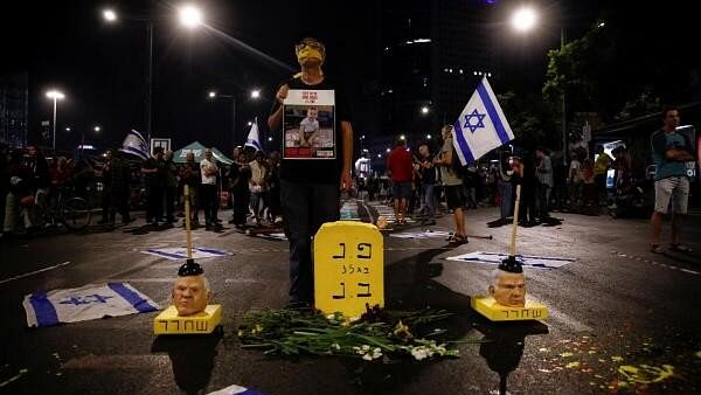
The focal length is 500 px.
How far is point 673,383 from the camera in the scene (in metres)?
2.73

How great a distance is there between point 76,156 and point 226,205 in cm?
990

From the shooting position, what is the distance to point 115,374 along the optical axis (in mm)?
2967

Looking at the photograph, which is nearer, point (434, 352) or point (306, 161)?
point (434, 352)

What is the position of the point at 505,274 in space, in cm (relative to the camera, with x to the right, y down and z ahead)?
(124, 61, 404)

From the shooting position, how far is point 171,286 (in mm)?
5547

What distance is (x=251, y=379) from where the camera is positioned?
9.45 feet

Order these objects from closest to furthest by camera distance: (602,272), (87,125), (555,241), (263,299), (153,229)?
(263,299)
(602,272)
(555,241)
(153,229)
(87,125)

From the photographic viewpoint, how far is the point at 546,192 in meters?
14.4

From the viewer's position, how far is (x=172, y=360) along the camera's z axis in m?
3.21

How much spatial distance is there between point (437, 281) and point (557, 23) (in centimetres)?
2388

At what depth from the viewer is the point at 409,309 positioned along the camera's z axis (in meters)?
4.37

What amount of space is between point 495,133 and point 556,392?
5.37m

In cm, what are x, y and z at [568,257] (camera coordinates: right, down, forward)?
(319, 88, 736)

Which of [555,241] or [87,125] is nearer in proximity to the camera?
[555,241]

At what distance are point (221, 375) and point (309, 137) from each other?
2.17 meters

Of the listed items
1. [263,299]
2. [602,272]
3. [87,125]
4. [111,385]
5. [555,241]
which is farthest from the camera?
[87,125]

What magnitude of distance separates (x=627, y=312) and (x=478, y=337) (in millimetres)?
1542

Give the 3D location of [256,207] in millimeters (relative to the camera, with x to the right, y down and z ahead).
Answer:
(-2559, 270, 13672)

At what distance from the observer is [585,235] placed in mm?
10250

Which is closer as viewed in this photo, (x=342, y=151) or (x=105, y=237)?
(x=342, y=151)

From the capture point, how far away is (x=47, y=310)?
4.44 m

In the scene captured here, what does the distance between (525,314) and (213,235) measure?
8.66 metres
